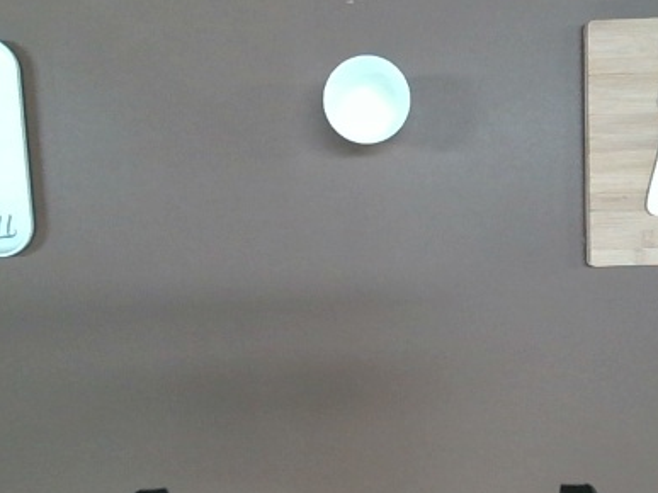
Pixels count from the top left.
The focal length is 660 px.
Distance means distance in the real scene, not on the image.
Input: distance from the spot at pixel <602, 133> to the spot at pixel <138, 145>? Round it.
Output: Best guess: 46cm.
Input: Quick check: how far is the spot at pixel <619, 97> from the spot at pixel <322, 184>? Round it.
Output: It's about 30cm.
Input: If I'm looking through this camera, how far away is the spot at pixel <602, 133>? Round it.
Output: Close to 61cm.
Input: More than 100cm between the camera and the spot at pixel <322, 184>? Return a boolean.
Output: false
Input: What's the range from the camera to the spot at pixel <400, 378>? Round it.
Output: I'd say 67cm.
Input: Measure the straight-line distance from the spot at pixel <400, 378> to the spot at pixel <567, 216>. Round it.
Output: Around 24cm, point to point.
